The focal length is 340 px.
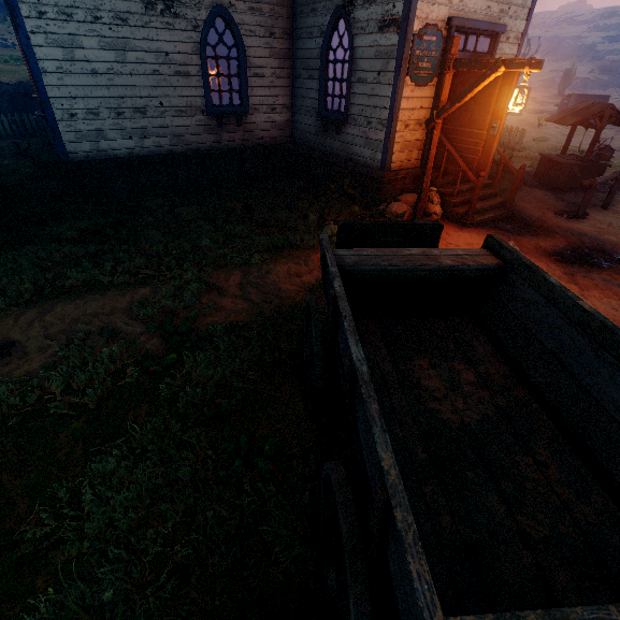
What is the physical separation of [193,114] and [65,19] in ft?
9.30

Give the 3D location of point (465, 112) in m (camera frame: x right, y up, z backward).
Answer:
(3.26, 4.16, -7.15)

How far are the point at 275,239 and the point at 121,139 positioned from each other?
15.7ft

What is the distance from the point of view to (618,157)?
15.4 meters

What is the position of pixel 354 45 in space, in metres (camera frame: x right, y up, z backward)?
(0.95, 5.77, -7.34)

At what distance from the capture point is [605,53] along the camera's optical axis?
189ft

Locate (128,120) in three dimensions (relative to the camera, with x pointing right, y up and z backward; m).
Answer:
(-4.23, 4.41, -7.79)

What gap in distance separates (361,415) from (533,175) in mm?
13694

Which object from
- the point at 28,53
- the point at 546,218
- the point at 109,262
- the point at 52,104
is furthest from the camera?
the point at 546,218

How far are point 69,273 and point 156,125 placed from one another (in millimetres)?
4791

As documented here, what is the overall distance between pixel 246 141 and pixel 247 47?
2154 millimetres

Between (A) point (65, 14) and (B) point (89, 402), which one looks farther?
(A) point (65, 14)

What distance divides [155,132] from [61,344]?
20.7ft

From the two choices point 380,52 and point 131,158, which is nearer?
point 380,52

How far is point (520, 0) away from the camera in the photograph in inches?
295

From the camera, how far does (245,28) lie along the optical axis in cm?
818

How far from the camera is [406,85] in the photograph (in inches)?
272

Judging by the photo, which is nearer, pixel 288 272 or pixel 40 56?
pixel 288 272

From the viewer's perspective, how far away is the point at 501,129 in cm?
673

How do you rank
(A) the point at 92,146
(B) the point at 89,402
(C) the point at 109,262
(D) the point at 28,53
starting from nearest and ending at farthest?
1. (B) the point at 89,402
2. (C) the point at 109,262
3. (D) the point at 28,53
4. (A) the point at 92,146

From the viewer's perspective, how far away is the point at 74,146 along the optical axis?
7.47m

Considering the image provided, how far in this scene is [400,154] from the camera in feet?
25.4

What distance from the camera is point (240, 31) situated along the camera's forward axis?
8.11m
